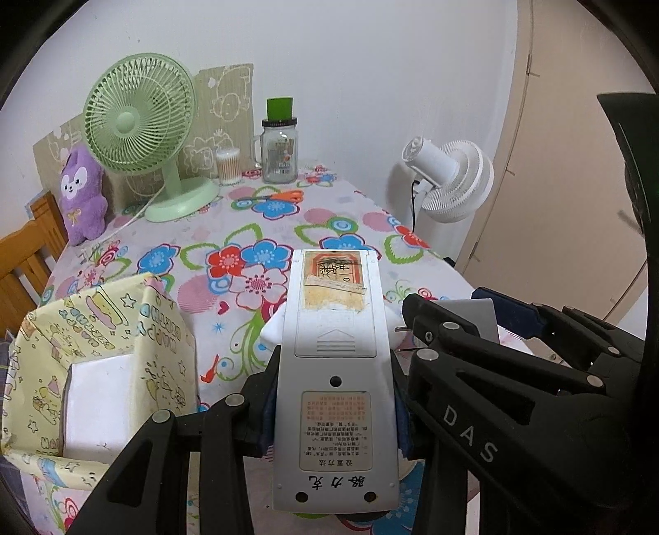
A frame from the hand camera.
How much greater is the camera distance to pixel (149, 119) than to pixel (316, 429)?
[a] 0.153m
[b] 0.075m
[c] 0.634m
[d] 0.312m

[a] 0.153m

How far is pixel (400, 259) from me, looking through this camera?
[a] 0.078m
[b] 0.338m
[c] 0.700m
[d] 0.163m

[b] 0.338m

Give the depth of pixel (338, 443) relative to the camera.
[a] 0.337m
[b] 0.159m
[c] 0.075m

[c] 0.075m

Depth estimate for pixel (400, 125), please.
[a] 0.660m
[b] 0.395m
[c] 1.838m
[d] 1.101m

[a] 0.660m

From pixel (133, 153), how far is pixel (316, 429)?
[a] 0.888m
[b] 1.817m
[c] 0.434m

[c] 0.434m

